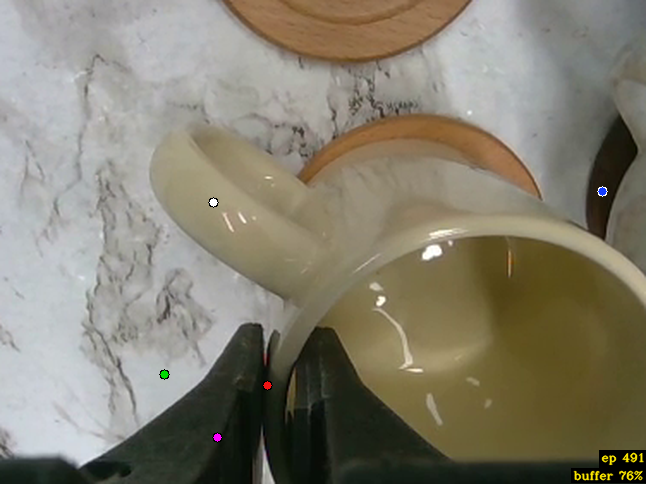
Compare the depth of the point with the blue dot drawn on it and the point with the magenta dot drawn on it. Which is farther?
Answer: The point with the blue dot drawn on it
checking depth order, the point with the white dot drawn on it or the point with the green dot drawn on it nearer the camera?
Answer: The point with the white dot drawn on it
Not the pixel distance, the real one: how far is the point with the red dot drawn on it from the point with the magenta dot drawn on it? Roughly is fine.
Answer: Roughly 0.03 meters
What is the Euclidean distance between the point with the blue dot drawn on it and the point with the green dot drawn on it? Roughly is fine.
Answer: Roughly 0.16 meters
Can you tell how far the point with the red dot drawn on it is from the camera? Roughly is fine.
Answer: Roughly 0.12 meters
